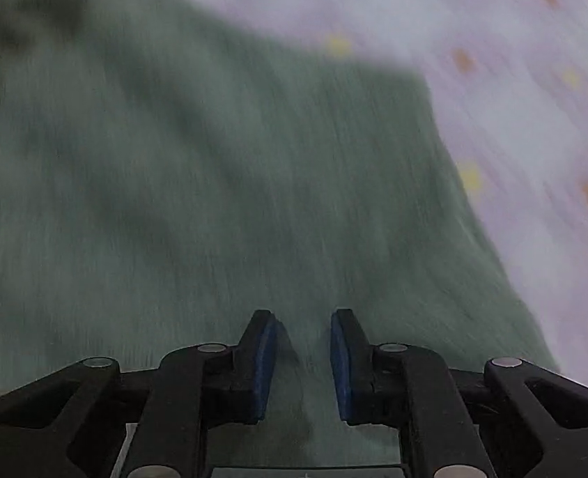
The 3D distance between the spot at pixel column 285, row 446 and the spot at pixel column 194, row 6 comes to 16.5cm.
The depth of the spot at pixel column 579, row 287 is 15.7cm.
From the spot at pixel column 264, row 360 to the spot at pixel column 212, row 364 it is 1.3cm.
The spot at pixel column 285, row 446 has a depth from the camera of 12.6cm.
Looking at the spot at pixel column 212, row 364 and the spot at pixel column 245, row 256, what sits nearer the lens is the spot at pixel column 212, row 364.
